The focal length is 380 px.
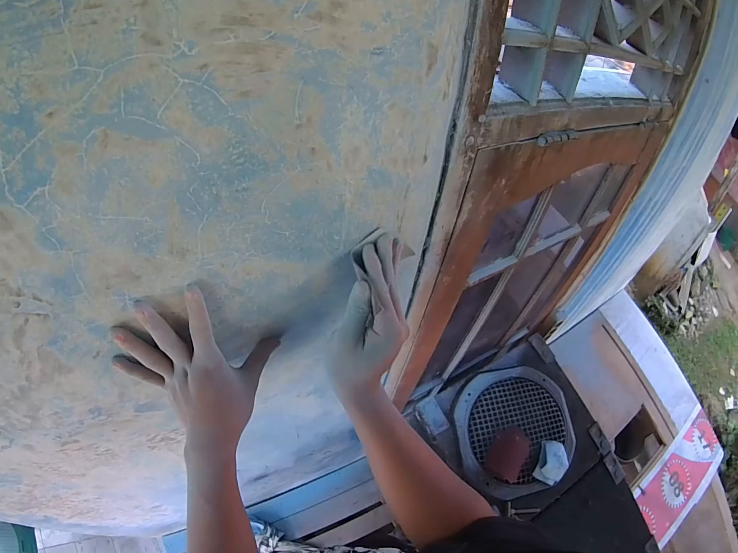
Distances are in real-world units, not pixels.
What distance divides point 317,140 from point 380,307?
16.8 cm

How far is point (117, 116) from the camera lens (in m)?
0.155

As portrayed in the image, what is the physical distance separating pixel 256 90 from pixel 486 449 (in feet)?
2.845

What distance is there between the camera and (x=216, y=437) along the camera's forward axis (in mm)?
318

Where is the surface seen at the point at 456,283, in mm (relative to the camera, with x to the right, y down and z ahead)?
(129, 8, 551)

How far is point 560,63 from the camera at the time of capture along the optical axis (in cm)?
34.2

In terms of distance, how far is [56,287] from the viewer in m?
0.202

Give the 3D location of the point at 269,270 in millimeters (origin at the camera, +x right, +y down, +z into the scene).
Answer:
(-85, -6, 319)

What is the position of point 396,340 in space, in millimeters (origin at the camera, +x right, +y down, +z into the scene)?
(27, 60, 361)

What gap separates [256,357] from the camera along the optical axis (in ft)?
1.280

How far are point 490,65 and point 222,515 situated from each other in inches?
18.81

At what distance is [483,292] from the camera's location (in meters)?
0.663

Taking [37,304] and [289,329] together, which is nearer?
[37,304]

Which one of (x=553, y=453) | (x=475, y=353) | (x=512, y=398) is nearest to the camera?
(x=553, y=453)

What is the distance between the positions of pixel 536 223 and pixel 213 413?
50.5cm

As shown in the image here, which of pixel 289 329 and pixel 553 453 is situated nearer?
pixel 289 329

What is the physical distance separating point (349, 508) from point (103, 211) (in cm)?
146.0

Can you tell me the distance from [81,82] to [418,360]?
0.698m

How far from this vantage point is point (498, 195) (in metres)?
0.428

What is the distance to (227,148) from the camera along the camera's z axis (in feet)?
0.700

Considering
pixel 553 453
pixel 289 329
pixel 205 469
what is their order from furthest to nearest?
pixel 553 453 > pixel 289 329 > pixel 205 469

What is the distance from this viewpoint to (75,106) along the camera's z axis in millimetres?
136

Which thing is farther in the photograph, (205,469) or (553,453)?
(553,453)
